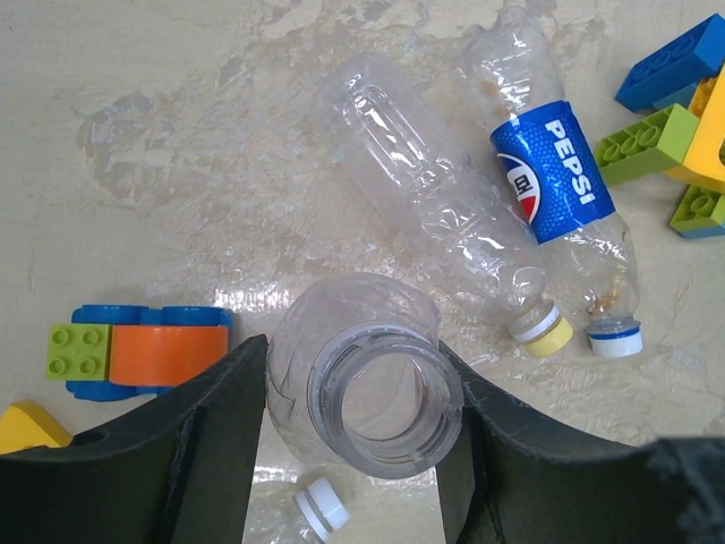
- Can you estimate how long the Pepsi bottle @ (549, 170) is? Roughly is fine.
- About 22 centimeters
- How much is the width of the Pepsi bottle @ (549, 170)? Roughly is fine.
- About 5 centimeters
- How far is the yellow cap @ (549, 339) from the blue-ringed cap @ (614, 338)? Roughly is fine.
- About 5 centimeters
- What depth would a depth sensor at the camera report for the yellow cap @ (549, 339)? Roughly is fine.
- About 26 centimeters
